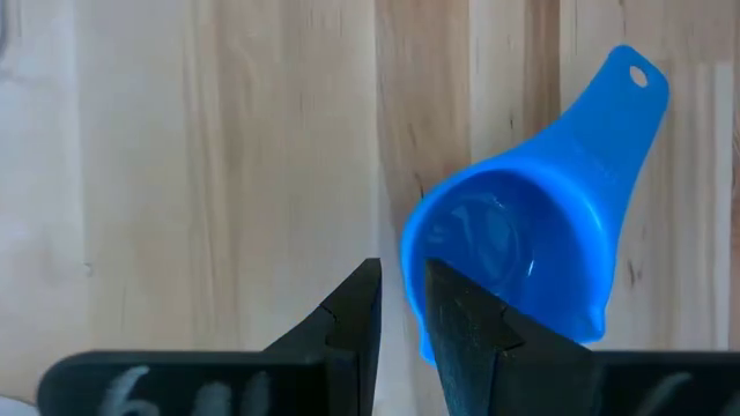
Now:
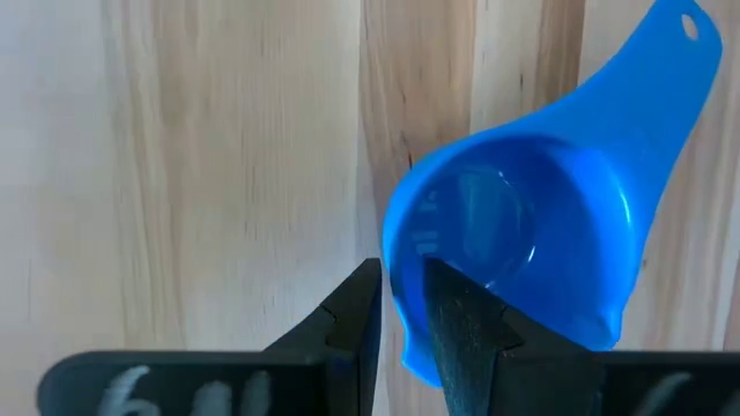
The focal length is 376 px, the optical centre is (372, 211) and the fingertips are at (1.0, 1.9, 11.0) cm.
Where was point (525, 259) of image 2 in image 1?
[525, 272]
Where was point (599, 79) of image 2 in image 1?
[566, 119]
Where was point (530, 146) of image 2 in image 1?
[517, 174]
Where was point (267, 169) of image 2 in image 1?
[306, 201]
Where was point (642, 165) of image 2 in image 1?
[606, 187]
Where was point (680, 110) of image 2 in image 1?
[634, 142]
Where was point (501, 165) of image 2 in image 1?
[498, 193]
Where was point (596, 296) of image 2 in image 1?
[581, 296]
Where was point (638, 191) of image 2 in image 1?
[606, 208]
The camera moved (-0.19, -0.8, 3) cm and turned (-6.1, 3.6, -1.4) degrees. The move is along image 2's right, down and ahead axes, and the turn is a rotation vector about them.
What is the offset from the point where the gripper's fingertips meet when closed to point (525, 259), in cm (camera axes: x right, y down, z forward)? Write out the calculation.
Same point in image 1: (525, 272)
Lens distortion: small
With the camera's turn undone = (525, 272) rotated by (6.1, -3.6, 1.4) degrees = (496, 234)
Shift in x = 496 − 525 = -29 px
Pixels from centre = 496 − 372 = 124 px
Depth = (focal length × move right − pixels from centre × move ahead) ÷ shift = (376 × (-0.19) − 124 × 3) ÷ (-29) = (-71.44 − 372) ÷ (-29) = -443.44 ÷ (-29) = 15.3 cm
Right of the camera = (x − centre x) × depth ÷ focal length = (525 − 372) × 15.3 ÷ 376 = 6.2 cm
Down from the camera = (y − centre y) × depth ÷ focal length = (259 − 211) × 15.3 ÷ 376 = 2.0 cm
Offset = (right, down, depth) − fingertips = (6.2, 2.0, 15.3) − (1.0, 1.9, 11.0) = (5.2, 0.1, 4.3) cm
Would closing now pinch that exact spot? no
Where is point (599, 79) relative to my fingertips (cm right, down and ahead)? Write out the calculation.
Same point in image 1: (566, 119)
Lens distortion: small
With the camera's turn undone = (566, 119) rotated by (6.1, -3.6, 1.4) degrees = (545, 83)
Shift in x = 545 − 599 = -54 px
Pixels from centre = 545 − 372 = 173 px
Depth = (focal length × move right − pixels from centre × move ahead) ÷ shift = (376 × (-0.19) − 173 × 3) ÷ (-54) = (-71.44 − 519) ÷ (-54) = -590.44 ÷ (-54) = 10.9 cm
Right of the camera = (x − centre x) × depth ÷ focal length = (599 − 372) × 10.9 ÷ 376 = 6.6 cm
Down from the camera = (y − centre y) × depth ÷ focal length = (79 − 211) × 10.9 ÷ 376 = -3.8 cm
Offset = (right, down, depth) − fingertips = (6.6, -3.8, 10.9) − (1.0, 1.9, 11.0) = (5.6, -5.7, -0.1) cm
Would closing now pinch that exact spot? no
